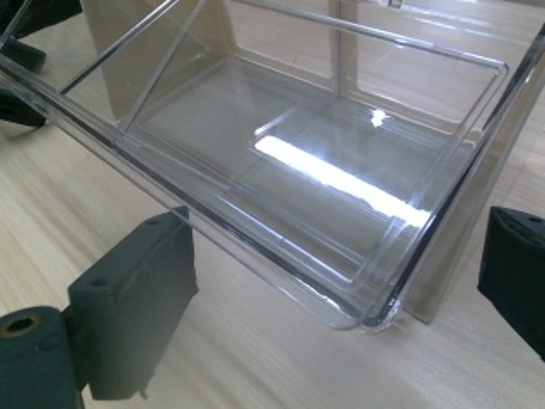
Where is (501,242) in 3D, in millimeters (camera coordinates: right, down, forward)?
(54, 9, 83)

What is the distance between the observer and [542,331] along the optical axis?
74 mm

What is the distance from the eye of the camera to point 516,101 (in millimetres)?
97

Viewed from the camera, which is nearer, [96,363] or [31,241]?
[96,363]

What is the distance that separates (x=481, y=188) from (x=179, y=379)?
0.150m

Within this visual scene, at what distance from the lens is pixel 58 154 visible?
296 millimetres

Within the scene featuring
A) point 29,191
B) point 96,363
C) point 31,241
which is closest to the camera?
point 96,363

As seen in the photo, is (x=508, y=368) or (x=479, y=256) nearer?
(x=508, y=368)

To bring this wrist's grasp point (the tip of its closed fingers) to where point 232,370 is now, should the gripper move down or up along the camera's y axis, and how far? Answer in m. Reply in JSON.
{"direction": "down", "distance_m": 0.069}

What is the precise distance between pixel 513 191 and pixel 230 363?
0.596 ft

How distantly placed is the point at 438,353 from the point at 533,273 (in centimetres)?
9.9

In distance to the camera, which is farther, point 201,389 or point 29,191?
point 29,191

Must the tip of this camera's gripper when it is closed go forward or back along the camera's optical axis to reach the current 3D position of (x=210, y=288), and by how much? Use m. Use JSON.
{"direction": "forward", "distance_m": 0.087}

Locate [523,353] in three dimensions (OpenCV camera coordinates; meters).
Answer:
(0.109, 0.065, 0.150)

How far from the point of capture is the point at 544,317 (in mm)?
73

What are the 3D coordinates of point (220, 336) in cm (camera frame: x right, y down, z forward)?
(-2.4, 6.3, 18.1)

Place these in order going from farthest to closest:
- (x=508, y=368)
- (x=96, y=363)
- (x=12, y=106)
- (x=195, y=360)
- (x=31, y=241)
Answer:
(x=12, y=106) → (x=31, y=241) → (x=195, y=360) → (x=508, y=368) → (x=96, y=363)

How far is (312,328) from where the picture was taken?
17.5 centimetres

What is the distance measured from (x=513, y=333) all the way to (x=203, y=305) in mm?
148

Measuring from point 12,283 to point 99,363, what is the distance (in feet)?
0.633

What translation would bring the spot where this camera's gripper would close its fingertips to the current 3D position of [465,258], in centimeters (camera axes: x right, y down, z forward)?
(8.1, 2.1, 7.1)

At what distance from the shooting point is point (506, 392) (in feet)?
0.469

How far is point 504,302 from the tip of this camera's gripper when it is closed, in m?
0.049

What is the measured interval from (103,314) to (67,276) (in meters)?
0.178

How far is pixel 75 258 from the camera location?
8.96 inches

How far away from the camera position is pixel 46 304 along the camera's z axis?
21.1 centimetres

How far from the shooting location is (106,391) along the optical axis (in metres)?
0.072
